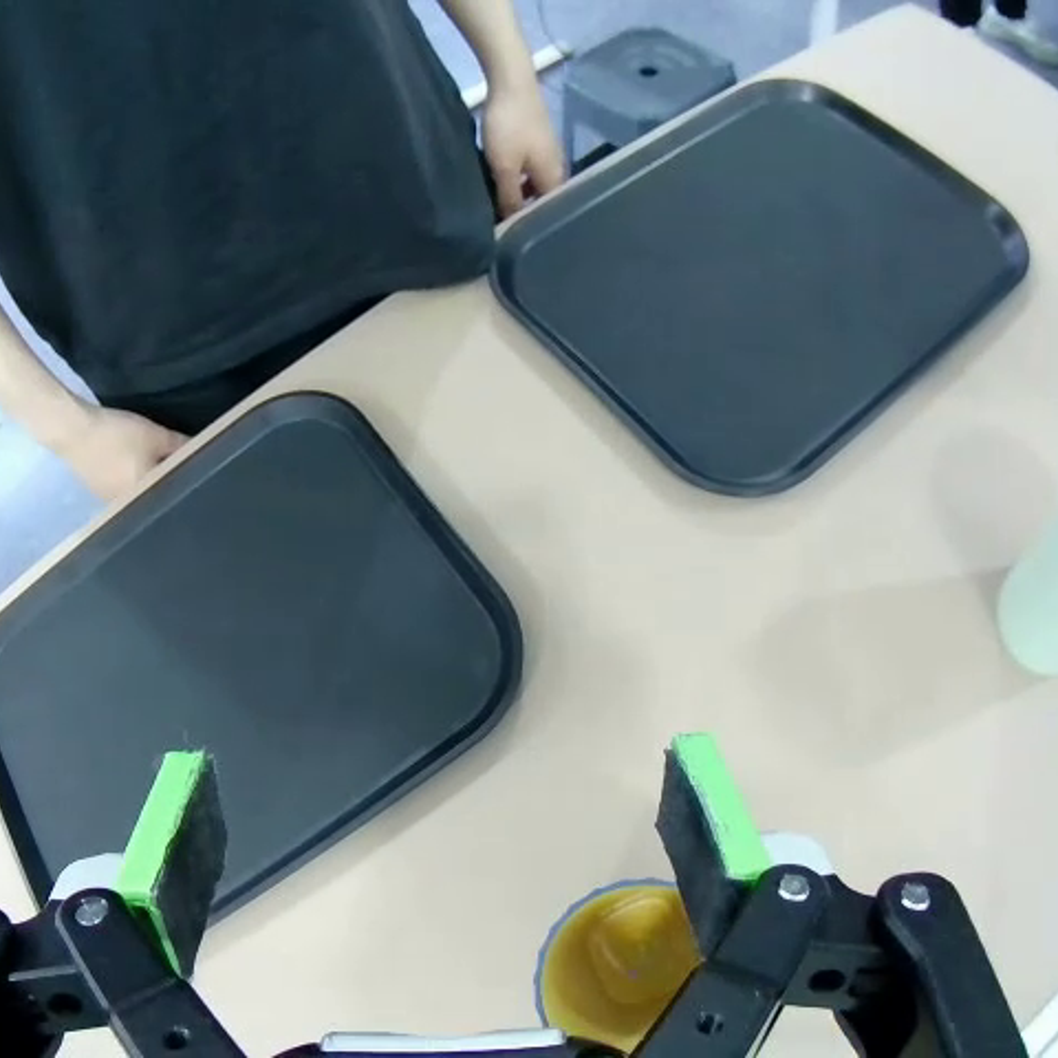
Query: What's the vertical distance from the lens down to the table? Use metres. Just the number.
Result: 0.410
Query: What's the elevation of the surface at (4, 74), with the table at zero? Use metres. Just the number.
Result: 0.268
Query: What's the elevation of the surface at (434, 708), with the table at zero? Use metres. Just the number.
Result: 0.000
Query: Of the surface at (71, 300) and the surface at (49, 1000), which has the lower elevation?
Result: surface at (71, 300)
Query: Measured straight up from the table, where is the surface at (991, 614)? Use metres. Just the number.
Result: 0.000
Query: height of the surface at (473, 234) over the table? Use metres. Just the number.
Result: 0.030
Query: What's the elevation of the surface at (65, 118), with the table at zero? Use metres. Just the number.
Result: 0.226
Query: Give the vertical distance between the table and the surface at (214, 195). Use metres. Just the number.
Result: 0.130
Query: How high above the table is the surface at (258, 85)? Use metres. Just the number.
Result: 0.183
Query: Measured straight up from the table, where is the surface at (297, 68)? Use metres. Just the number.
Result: 0.181
